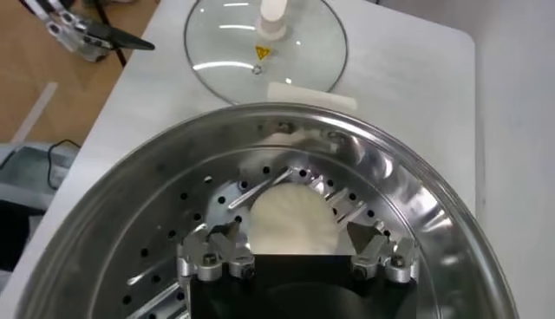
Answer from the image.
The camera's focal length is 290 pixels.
camera depth of the cream baozi at (291, 212) (centimeters) = 22
camera range to the spot at (138, 273) (centimeters) = 23
the spot at (427, 151) camera depth (centimeters) = 48
far object the spot at (289, 105) vs the spot at (427, 33) = spot at (427, 33)
direct distance the spot at (217, 169)–the spot at (289, 105) (centimeters) = 9
the spot at (304, 295) distance to camera (centimeters) = 13
distance from camera to the spot at (217, 169) (centimeters) = 26
camera depth of the spot at (377, 134) (centimeters) = 21
